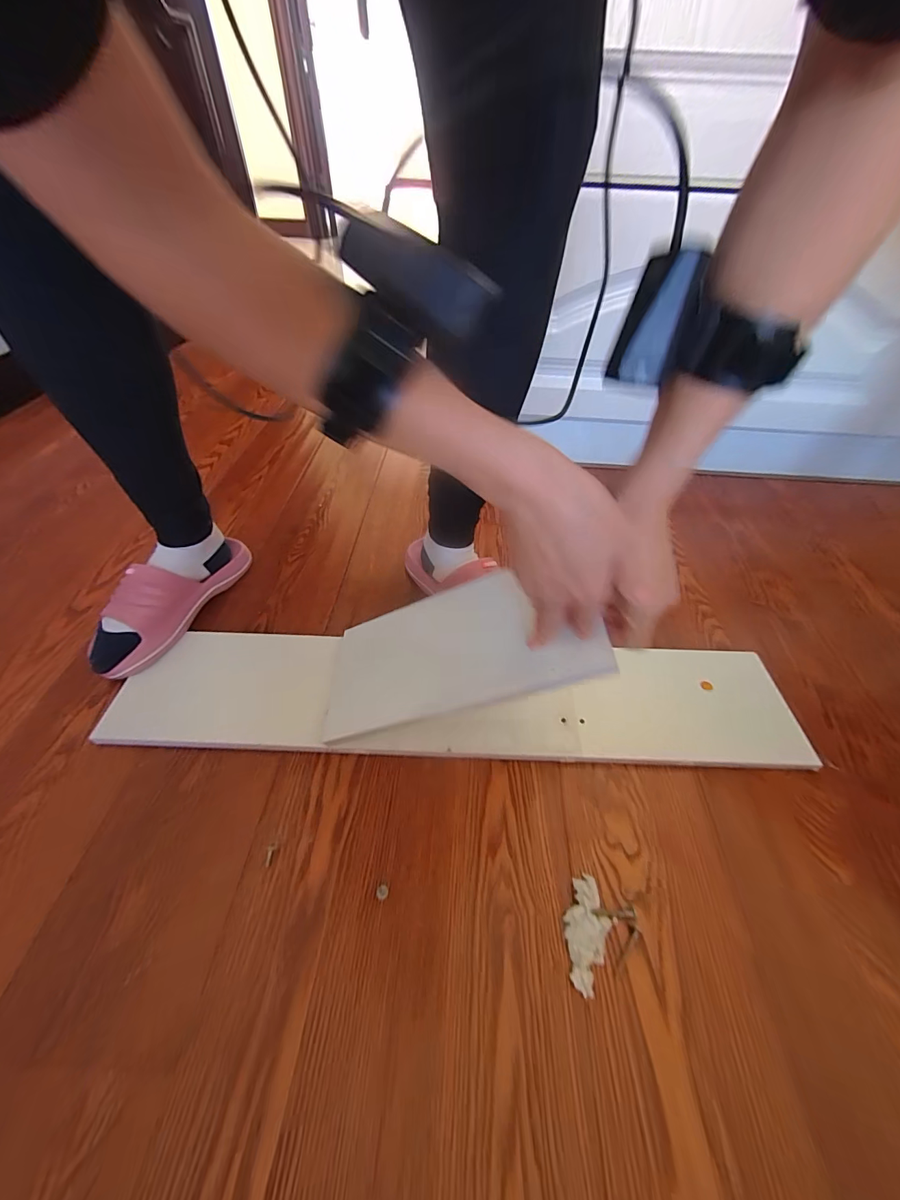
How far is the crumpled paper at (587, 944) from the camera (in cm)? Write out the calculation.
Opposite edges: (587, 874), (587, 999)
True size: about 10.4 cm
Size in pixels = 999 - 874 = 125 px
Focal length: about 410 px
Depth = focal length * true size / size in pixels = 410 * 10.4 / 125 = 34.1 cm
